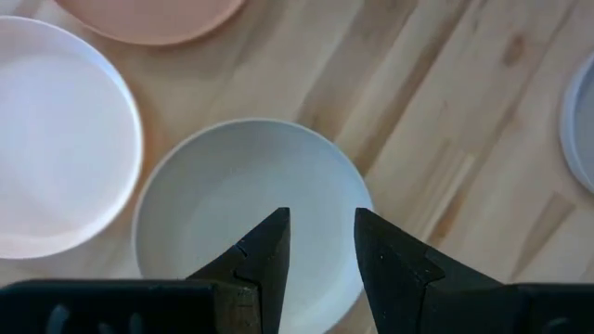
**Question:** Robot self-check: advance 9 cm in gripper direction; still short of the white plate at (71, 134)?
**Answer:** Yes.

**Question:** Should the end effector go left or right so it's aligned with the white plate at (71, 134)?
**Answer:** Left.

